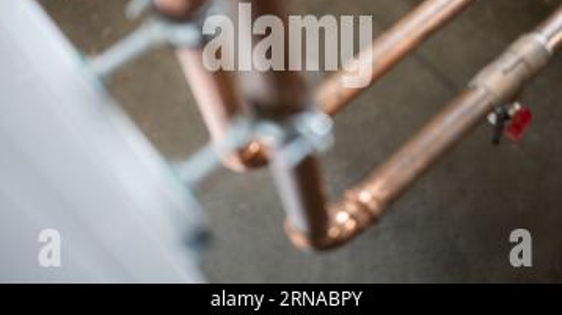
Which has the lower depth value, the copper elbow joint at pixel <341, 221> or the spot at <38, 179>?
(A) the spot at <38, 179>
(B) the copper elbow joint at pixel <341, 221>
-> B
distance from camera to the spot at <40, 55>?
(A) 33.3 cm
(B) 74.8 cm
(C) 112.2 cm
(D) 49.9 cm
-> B
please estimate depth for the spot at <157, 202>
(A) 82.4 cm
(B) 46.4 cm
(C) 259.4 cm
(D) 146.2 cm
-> A
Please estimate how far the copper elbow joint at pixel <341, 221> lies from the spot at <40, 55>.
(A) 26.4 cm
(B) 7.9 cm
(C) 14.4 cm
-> A
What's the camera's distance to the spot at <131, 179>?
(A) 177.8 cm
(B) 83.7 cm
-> B
